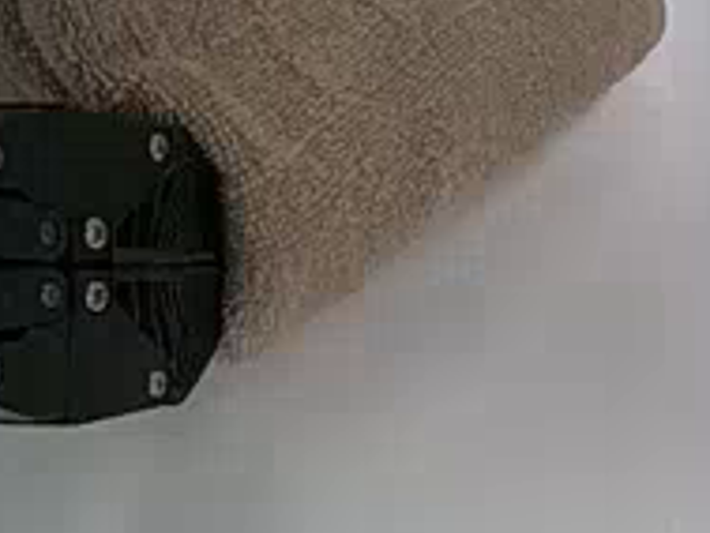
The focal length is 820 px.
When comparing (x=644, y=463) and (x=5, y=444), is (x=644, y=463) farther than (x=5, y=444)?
Yes

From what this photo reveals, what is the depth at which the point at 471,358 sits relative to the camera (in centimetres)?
23.2

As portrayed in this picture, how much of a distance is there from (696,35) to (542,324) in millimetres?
138

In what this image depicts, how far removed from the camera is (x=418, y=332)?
0.231m

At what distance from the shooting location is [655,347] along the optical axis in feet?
0.816

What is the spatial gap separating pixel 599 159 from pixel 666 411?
0.281 ft

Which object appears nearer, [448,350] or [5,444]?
[5,444]

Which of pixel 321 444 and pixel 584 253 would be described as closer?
pixel 321 444

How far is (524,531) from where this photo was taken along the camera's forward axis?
0.726 feet

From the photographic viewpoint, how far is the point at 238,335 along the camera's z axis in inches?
8.24

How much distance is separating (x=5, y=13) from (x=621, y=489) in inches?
8.41

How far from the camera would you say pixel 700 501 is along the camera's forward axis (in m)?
0.237

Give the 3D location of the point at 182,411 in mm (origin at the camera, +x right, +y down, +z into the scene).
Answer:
(-41, 35, 210)

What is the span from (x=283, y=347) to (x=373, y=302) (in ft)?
0.091

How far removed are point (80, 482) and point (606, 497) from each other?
0.138 meters

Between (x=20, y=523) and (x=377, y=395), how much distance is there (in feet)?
0.281

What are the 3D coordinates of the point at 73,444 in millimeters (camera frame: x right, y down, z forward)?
(-63, 41, 202)

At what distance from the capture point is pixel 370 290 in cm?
23.1

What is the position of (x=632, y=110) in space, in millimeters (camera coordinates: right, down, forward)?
(97, -55, 274)

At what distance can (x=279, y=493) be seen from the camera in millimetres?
209

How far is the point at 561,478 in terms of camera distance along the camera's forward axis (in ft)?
0.749
